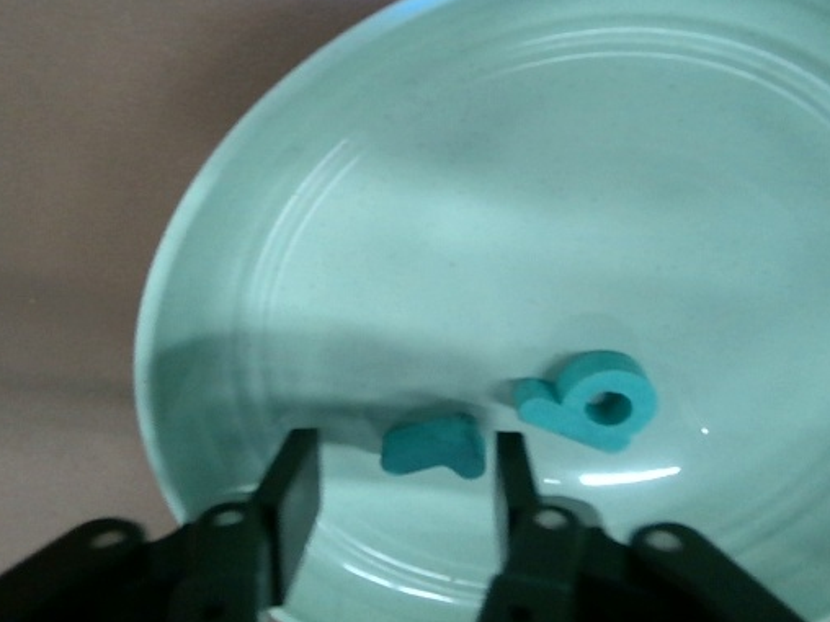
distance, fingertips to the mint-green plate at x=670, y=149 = 10.2 centimeters
